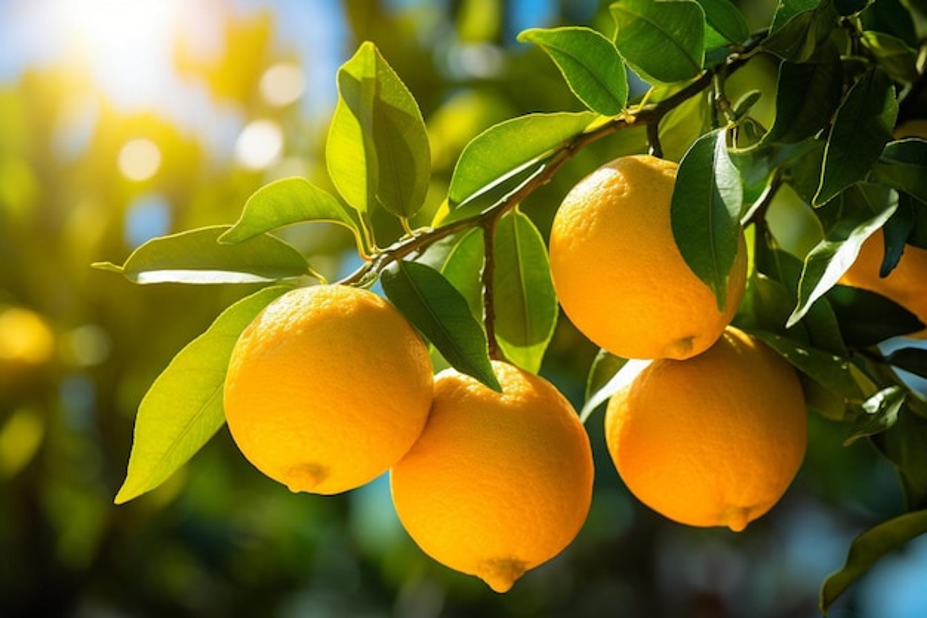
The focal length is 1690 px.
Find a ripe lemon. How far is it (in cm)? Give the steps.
Pixel: (495, 477)
Opposite edges: (465, 572), (527, 374)
Size in the image = √((527 - 465)² + (572 - 374)²) = 207 px
True size ≈ 7.0 cm
Depth = focal length · true size / size in the image = 1690 · 7.0 / 207 = 57.1 cm
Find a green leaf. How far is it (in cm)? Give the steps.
Pixel: (211, 260)
Opposite edges: (94, 264), (305, 260)
Size in the image = √((305 - 94)² + (264 - 260)²) = 211 px
True size ≈ 7.3 cm
Depth = focal length · true size / size in the image = 1690 · 7.3 / 211 = 58.5 cm
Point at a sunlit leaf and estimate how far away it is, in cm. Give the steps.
Pixel: (187, 399)
Opposite edges: (122, 503), (265, 288)
Size in the image = √((265 - 122)² + (503 - 288)²) = 258 px
True size ≈ 8.8 cm
Depth = focal length · true size / size in the image = 1690 · 8.8 / 258 = 57.6 cm
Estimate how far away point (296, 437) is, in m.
0.546
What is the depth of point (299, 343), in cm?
54.5
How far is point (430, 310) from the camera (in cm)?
56.9
